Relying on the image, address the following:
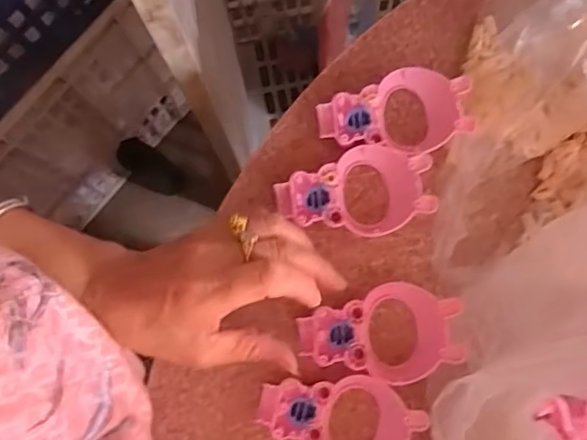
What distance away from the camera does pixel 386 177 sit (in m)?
0.352

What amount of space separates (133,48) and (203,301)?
2.383ft

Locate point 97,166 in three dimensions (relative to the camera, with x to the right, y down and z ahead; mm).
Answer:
(-381, -104, 1056)

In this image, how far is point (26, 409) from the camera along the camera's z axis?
0.243m

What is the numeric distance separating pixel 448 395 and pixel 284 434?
0.108 m

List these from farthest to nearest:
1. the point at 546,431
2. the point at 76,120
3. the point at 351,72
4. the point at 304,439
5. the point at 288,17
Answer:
the point at 288,17 > the point at 76,120 > the point at 351,72 > the point at 304,439 > the point at 546,431

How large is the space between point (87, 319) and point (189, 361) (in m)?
0.061

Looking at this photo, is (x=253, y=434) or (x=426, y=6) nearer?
(x=253, y=434)

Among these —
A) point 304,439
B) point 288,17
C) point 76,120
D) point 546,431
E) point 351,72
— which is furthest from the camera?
point 288,17

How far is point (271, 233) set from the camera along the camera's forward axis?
0.305 metres

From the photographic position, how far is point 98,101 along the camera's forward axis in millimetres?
931

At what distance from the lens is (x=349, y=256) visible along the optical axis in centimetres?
36.4

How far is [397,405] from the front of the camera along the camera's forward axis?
323 mm

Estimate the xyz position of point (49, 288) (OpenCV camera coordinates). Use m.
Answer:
(-0.127, 0.035, 0.283)

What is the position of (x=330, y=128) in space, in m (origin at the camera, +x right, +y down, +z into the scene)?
(0.026, -0.064, 0.368)

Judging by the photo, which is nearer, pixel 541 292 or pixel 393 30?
pixel 541 292

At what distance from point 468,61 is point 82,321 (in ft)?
1.008

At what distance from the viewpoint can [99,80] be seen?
35.34 inches

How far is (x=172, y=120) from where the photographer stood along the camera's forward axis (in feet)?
3.833

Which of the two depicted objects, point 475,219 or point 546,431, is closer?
point 546,431

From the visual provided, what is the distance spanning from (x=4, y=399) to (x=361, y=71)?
0.296 metres

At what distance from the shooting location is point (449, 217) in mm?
360

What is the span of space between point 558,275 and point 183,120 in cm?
99.9
